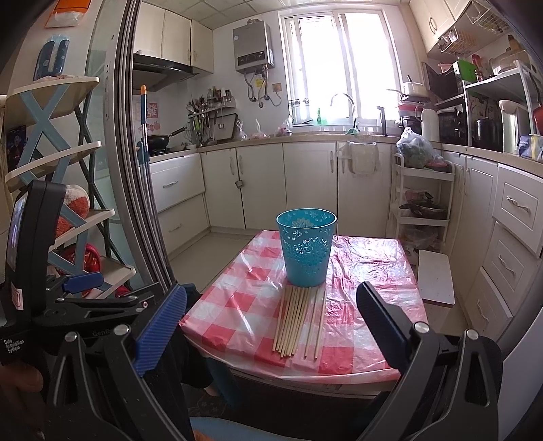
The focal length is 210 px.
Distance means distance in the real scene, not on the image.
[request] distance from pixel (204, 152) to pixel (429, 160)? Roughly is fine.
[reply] approximately 160 cm
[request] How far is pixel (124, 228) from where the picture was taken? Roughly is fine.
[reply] approximately 51 cm
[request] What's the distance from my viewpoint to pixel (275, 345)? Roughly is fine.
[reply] approximately 32 cm
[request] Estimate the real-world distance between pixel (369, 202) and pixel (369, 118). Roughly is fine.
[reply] approximately 88 cm
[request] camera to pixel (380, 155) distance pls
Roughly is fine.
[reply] approximately 115 cm
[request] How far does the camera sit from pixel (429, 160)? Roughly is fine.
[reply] approximately 84 cm
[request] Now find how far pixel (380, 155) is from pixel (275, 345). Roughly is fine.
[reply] approximately 126 cm
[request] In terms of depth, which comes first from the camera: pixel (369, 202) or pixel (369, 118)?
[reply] pixel (369, 202)
